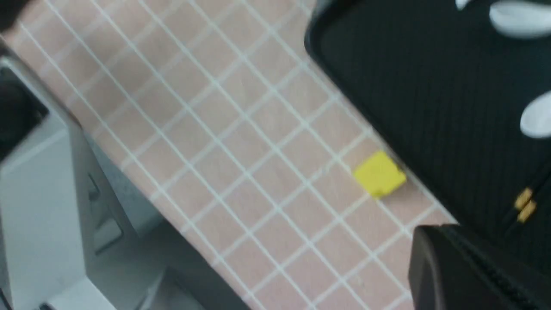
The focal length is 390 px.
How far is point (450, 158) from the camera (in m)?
0.375
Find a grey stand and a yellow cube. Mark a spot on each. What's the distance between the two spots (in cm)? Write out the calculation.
Grey stand: at (38, 181), depth ≈ 45.4 cm
Yellow cube: at (379, 174), depth ≈ 35.1 cm
Offset in the image plane ≈ 36.9 cm
Depth offset = 45.4 − 35.1 = 10.3 cm
Total distance = √(offset in the image plane² + depth offset²) = √(36.9² + 10.3²) = 38.3 cm
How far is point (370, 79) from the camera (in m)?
0.389
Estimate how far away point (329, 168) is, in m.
0.396
